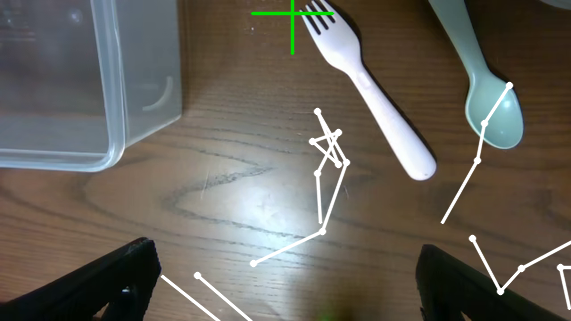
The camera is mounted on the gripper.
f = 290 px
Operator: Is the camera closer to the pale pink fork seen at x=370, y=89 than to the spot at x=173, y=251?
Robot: Yes.
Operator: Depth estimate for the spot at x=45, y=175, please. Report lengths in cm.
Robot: Approximately 28.2 centimeters.
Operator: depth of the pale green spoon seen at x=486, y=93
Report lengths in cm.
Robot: Approximately 19.9 centimeters.
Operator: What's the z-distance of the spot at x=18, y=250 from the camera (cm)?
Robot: Approximately 31.7 centimeters.
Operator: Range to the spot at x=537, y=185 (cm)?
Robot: Approximately 22.1 centimeters.
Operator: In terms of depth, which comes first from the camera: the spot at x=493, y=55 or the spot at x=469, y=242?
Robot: The spot at x=493, y=55.
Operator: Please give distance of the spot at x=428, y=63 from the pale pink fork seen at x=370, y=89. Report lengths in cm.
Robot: Approximately 4.4 centimeters.
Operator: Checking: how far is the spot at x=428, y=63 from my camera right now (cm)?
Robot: Approximately 20.6 centimeters.
